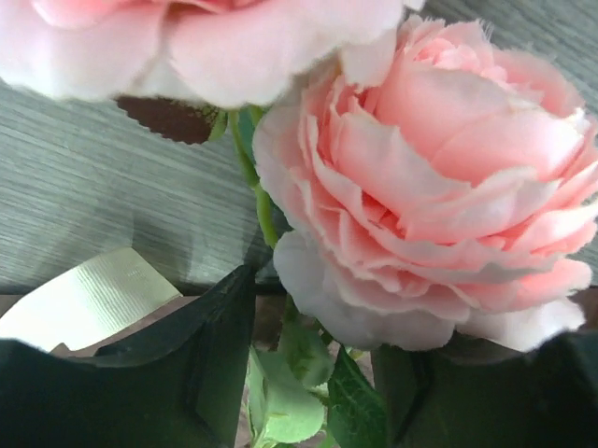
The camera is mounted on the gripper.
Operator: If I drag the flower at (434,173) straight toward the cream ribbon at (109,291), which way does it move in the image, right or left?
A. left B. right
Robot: A
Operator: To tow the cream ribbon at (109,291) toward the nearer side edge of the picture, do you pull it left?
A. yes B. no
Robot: A
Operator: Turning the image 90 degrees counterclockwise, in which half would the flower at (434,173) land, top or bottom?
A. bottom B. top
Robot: B
